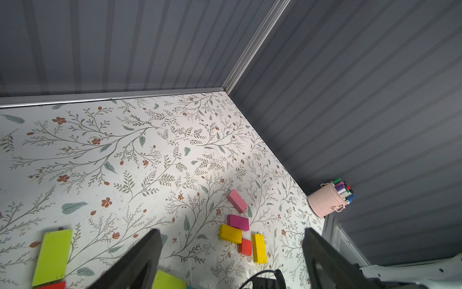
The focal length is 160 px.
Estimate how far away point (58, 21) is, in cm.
29.2
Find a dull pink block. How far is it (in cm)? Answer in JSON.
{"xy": [234, 198], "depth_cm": 45.9}
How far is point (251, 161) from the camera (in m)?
0.616
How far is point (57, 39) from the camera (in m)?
0.309
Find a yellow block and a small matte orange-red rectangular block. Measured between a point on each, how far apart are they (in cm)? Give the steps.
Yellow block: pixel (230, 234), depth ≈ 39.2 cm
Small matte orange-red rectangular block: pixel (244, 249), depth ≈ 39.2 cm
Difference across the image ≈ 4.9 cm
Depth difference = 39.2 - 39.2 = 0.0 cm
Straight-line distance = √(difference across the image² + depth difference²) = √(4.9² + 0.0²) = 4.9 cm
